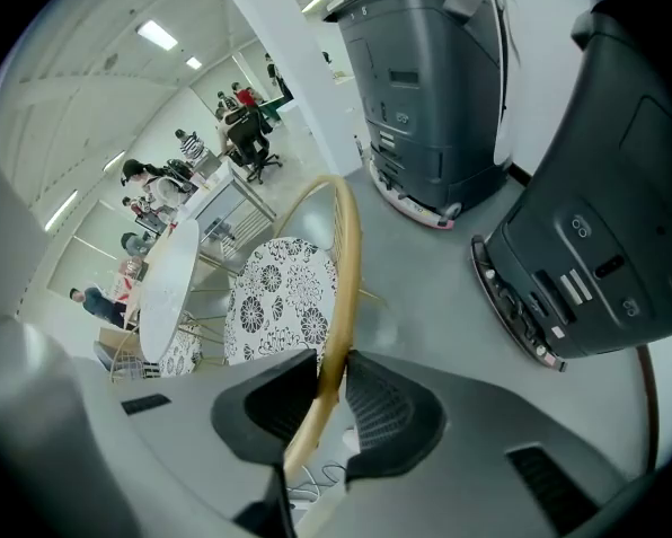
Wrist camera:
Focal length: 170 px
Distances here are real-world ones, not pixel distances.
Between the point at (440,191) and the point at (413,203), the distance is 19.7 cm.
Taking depth into account, the point at (182,345) and the point at (213,144) are 625.1 cm apart.
The point at (440,191) is at a depth of 66.7 cm.
The point at (413,203) sits 85.7 cm from the camera.
The actual distance between the point at (177,309) and the point at (261,227) is close to 145.2 cm.
Of the point at (182,345) and the point at (261,227), the shallower in depth is the point at (182,345).
The camera sees the point at (177,309) at a depth of 32.2 cm.
